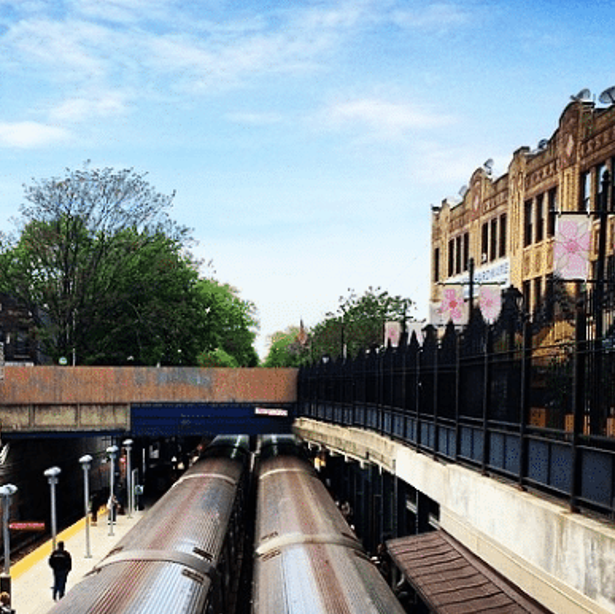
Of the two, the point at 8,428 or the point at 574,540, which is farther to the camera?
the point at 8,428

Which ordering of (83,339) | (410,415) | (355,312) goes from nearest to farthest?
(410,415), (83,339), (355,312)

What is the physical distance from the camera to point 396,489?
61.5 ft

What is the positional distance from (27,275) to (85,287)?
4037mm

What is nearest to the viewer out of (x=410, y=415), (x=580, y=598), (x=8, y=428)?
(x=580, y=598)

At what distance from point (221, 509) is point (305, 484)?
436 centimetres

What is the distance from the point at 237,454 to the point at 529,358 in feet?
81.9

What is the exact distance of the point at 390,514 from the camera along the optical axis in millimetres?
20816

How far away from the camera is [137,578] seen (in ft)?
34.5

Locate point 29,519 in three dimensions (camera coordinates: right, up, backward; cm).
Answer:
(-1315, -1004, -3633)

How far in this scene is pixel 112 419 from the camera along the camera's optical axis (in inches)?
1314

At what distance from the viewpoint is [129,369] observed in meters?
33.8

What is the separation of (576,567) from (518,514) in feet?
5.52

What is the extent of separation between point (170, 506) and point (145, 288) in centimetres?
3474

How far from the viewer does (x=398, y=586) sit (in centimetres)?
1686

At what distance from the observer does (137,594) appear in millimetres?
9753

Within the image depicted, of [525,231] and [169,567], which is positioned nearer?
[169,567]

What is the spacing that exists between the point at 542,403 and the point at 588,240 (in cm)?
762

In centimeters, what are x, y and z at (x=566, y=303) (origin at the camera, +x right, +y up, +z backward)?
(294, 3, -936)

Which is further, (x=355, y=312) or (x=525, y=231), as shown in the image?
(x=355, y=312)

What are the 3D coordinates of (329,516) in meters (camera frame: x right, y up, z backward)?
(0.46, -4.33, -16.37)

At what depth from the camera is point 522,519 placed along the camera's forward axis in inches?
382

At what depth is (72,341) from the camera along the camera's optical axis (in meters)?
49.5
